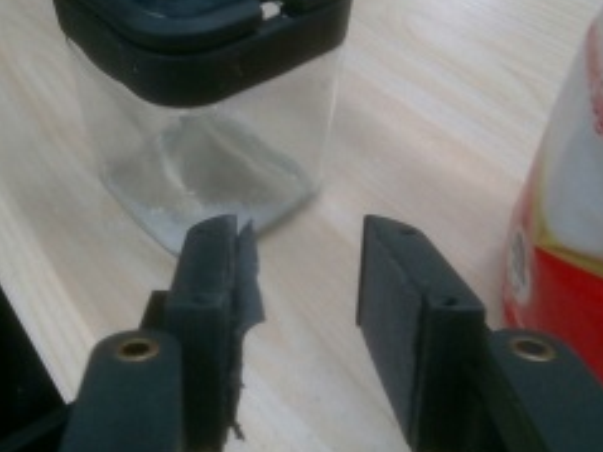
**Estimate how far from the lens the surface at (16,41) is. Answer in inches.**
Approx. 10.8in

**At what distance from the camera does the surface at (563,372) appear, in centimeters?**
Approx. 6.7cm

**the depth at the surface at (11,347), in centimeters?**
Approx. 26.3cm

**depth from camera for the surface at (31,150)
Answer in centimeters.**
Approx. 22.2cm

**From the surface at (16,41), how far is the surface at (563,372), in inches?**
Approx. 11.8in

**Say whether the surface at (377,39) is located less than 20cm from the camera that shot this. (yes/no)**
No

